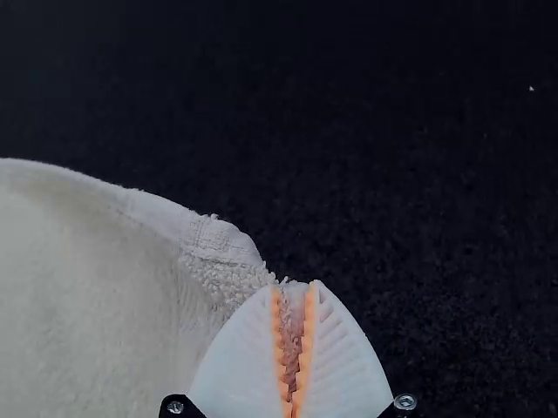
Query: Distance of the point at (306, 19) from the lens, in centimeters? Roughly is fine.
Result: 28 cm
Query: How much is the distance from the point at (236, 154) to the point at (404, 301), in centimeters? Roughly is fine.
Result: 10 cm
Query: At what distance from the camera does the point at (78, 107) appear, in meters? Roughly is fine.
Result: 0.28 m
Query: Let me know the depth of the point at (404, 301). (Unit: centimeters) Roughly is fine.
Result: 16 cm
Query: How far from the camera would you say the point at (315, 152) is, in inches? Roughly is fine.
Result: 8 in
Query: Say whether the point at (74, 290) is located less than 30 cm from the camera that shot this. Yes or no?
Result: Yes
